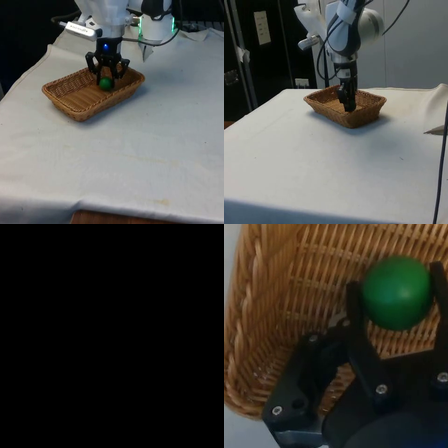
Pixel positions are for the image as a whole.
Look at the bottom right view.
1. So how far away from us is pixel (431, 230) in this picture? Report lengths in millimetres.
Approximately 267 millimetres.
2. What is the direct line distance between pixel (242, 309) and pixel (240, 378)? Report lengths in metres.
I'd say 0.055 metres.
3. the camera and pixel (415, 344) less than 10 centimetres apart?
no
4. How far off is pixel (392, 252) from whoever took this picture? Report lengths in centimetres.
27.1 centimetres or so.
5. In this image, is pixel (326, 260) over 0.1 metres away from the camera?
yes
